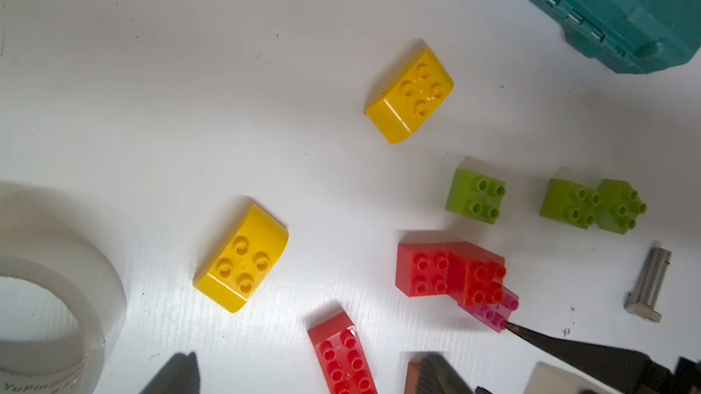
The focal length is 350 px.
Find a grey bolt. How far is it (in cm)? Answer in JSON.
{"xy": [640, 304], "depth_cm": 32.5}
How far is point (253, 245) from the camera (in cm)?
21.8
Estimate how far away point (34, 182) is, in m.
0.201
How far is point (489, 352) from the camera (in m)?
0.299
